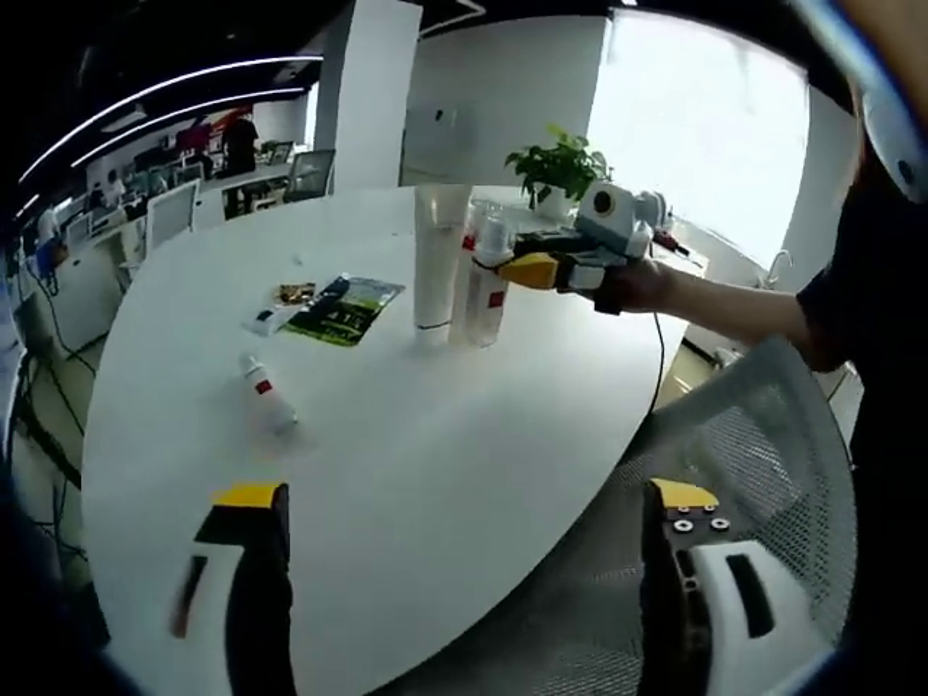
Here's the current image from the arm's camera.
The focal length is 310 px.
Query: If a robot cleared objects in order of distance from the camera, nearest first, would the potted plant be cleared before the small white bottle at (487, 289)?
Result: No
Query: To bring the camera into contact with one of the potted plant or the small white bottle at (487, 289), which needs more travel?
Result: The potted plant
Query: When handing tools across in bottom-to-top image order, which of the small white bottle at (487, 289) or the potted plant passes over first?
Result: The small white bottle
